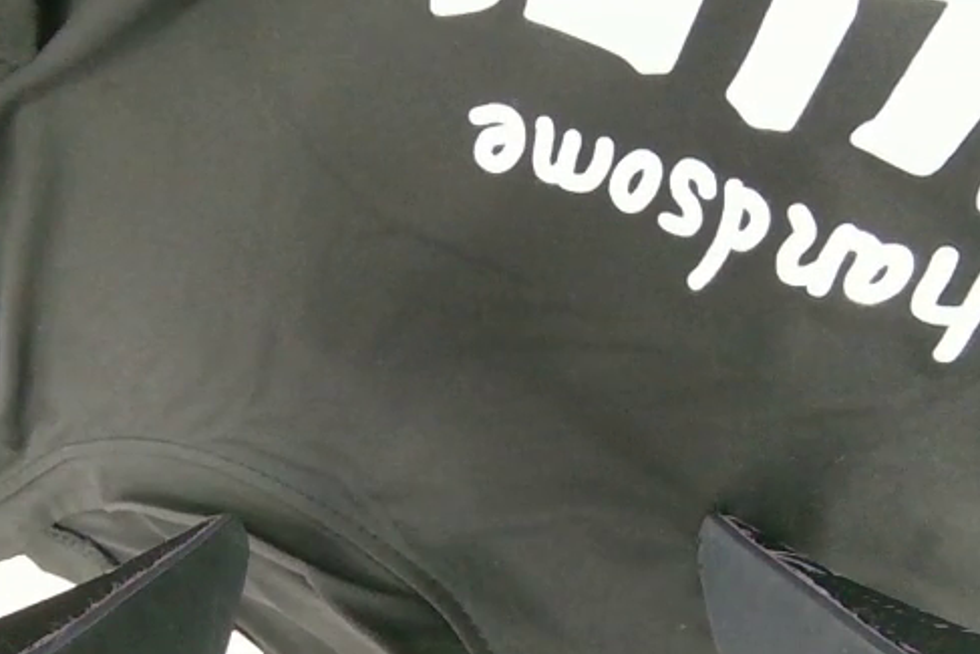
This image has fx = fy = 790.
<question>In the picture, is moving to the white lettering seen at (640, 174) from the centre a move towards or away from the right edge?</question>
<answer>Towards.</answer>
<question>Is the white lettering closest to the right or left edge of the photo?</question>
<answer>Right.</answer>
